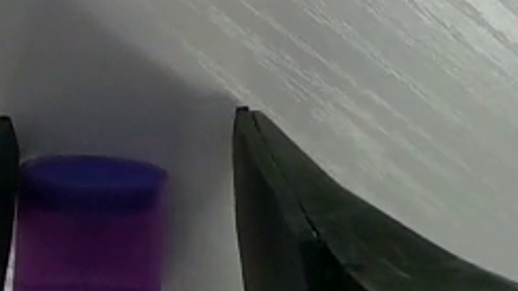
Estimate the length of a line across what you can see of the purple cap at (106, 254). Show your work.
Actual size ~ 2.4 cm
Edge pixels: (17, 249), (159, 258)
Apparent size = sqrt((159 - 17)**2 + (258 - 249)**2) = 142 px
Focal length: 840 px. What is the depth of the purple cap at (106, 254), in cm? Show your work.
Distance = focal length * actual size / apparent size = 840 * 2.4 / 142 = 14.2 cm
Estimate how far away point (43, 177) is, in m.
0.140
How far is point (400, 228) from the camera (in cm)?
9.2
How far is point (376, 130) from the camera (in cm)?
15.2
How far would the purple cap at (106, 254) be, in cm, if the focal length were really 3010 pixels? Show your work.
Distance = focal length * actual size / apparent size = 3010 * 2.4 / 142 = 50.9 cm
